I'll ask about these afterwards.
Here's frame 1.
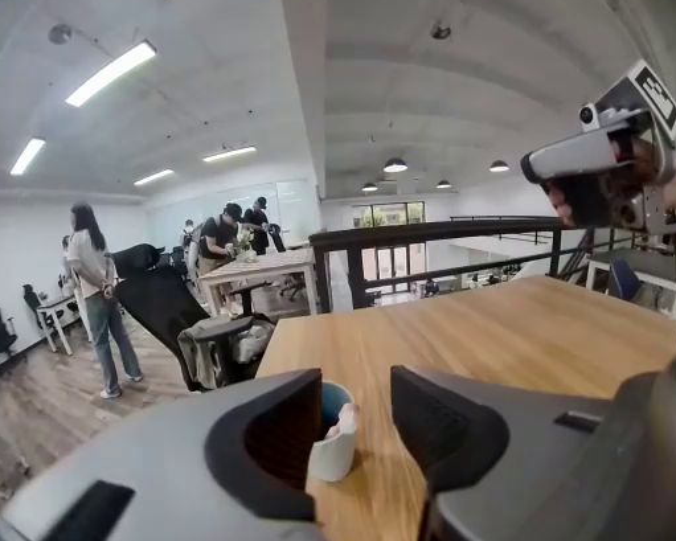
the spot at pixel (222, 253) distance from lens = 2.34m
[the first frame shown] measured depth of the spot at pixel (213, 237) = 2.27m
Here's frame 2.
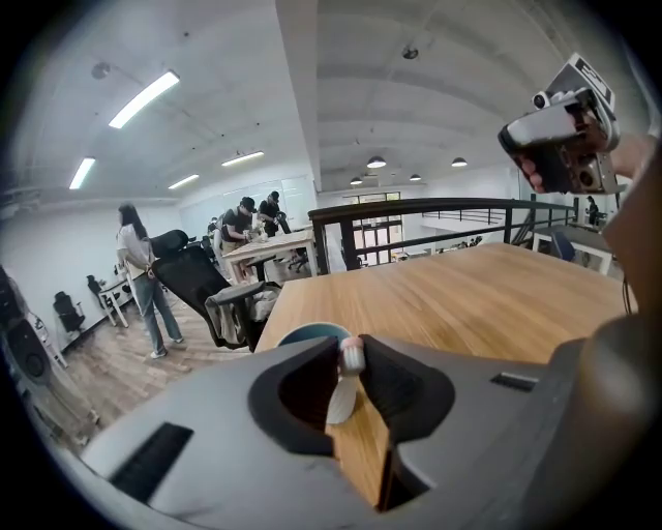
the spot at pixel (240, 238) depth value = 2.23m
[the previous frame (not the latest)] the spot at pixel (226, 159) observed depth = 4.38m
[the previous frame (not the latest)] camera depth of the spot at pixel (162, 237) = 4.37m
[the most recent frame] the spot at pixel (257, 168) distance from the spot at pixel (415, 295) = 5.58m
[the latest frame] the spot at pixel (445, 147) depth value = 4.47m
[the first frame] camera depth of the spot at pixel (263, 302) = 3.01m
